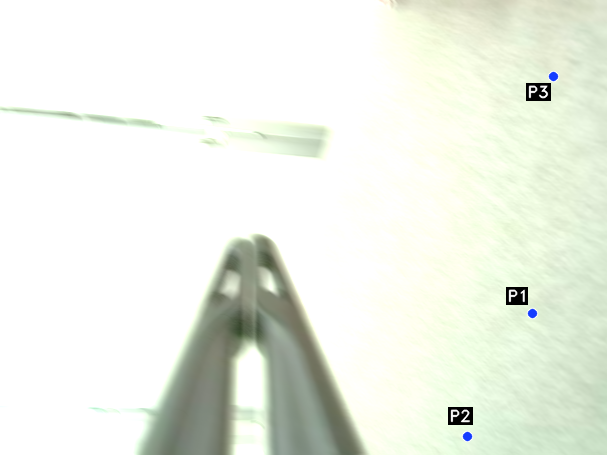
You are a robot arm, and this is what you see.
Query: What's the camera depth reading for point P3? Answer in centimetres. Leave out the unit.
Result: 16.2
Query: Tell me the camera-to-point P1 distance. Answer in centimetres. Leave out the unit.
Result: 16.6
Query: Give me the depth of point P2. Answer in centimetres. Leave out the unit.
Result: 19.3
